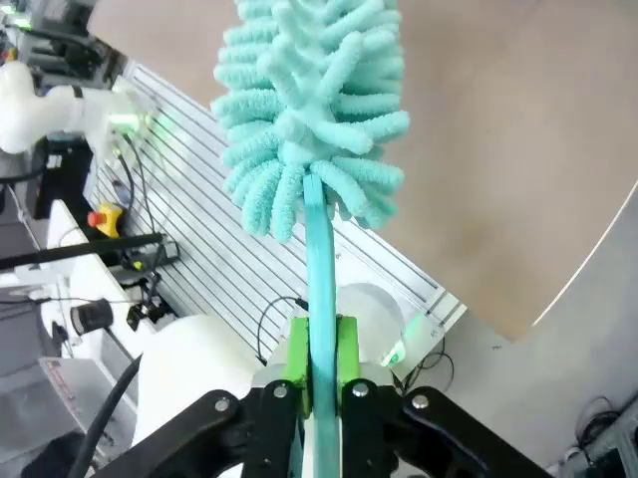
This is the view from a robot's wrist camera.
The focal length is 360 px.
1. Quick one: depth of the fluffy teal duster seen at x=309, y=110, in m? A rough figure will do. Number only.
0.11
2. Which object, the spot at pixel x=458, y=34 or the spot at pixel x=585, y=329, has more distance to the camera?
spot at pixel x=585, y=329
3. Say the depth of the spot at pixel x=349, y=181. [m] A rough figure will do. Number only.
0.11
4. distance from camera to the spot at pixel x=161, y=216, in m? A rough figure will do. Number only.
0.84
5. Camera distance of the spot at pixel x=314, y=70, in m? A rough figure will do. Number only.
0.11
